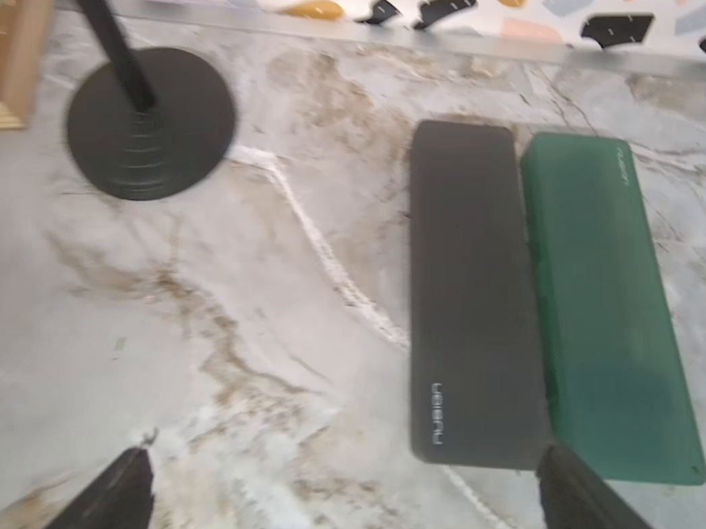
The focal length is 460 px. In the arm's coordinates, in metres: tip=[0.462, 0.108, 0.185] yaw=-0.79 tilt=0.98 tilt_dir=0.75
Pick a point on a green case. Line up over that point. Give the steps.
Green case: at (616, 379)
Spot straight below the gripper: (332, 480)
Error right in the image ≈ 0.150 m
Error up in the image ≈ 0.046 m
Image right, in the arm's axes = (cos(yaw), sin(yaw)) = (cos(-0.79), sin(-0.79)) = (0.704, -0.710)
Image up, in the arm's axes = (-sin(yaw), cos(yaw)) = (0.710, 0.704)
Move = error right * image right + error up * image up = 0.150 * (0.704, -0.710) + 0.046 * (0.710, 0.704) = (0.138, -0.074) m
Target = tip + move = (0.462, 0.108) + (0.138, -0.074) = (0.600, 0.034) m
Distance to move = sqrt(0.138^2 + (-0.074)^2) = 0.157 m
Already lined up (within 0.02 m)? 0.157 >= 0.02, so no
